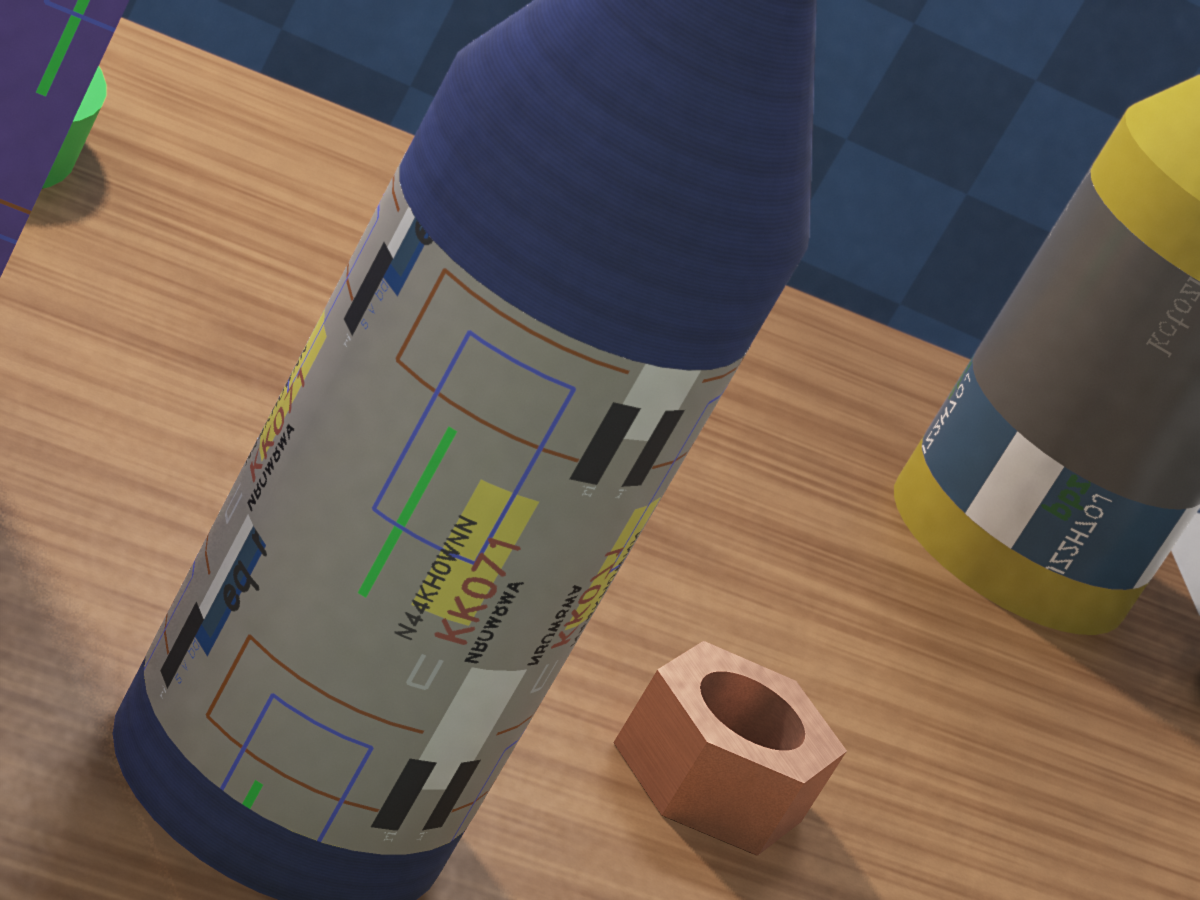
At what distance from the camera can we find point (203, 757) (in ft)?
2.010

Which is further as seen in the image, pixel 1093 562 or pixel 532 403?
pixel 1093 562

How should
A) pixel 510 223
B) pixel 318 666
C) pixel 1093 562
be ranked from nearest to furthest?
1. pixel 510 223
2. pixel 318 666
3. pixel 1093 562

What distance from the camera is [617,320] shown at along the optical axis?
1.847 ft

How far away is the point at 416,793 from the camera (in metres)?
0.613

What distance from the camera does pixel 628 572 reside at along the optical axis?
2.565 ft

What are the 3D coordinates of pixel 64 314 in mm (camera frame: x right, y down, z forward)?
(-118, -30, 757)

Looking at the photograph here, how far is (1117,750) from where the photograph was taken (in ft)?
2.703

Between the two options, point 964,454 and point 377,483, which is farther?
point 964,454

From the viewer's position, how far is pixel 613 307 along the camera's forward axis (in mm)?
562

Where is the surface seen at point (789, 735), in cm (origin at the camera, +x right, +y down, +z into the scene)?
(4.0, 6.0, 72.2)

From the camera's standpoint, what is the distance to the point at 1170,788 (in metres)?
0.821

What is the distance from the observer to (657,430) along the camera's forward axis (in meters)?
0.581

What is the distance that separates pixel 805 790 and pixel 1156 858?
121 mm

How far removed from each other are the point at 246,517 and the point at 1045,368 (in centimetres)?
29.1

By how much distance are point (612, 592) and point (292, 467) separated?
18.7cm

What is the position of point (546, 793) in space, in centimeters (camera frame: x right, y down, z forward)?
(-1.1, 6.9, 69.0)

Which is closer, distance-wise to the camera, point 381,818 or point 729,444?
point 381,818

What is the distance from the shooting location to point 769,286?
0.575 metres

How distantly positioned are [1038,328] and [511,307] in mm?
303

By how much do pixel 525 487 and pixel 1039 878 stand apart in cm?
22.6

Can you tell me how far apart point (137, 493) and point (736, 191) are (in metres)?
0.197

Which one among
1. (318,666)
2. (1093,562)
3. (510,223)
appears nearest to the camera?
(510,223)
